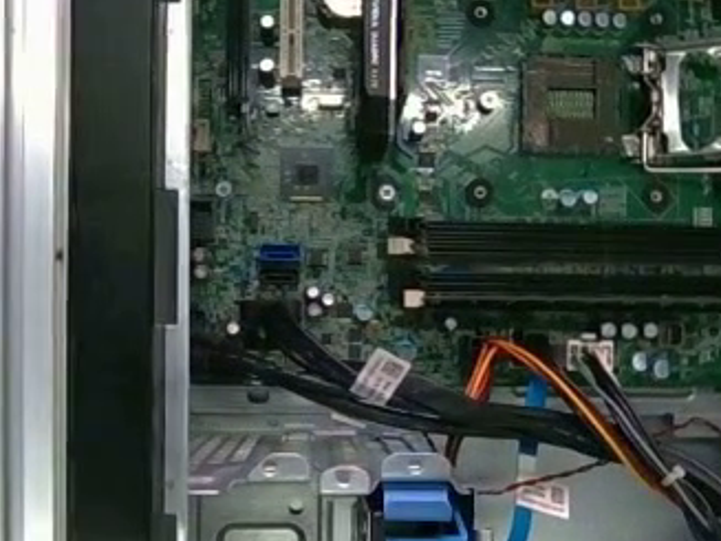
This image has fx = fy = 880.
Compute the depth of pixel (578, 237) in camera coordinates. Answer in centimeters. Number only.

36.3

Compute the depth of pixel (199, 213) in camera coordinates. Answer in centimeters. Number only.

35.3

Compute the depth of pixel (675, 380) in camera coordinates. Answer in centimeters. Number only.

36.6

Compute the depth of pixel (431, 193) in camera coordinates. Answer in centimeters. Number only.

36.7

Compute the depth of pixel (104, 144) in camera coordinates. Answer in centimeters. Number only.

20.3

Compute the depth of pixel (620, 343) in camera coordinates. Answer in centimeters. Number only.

36.3

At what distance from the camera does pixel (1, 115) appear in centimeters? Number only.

37.7

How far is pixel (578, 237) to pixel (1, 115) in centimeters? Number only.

24.8

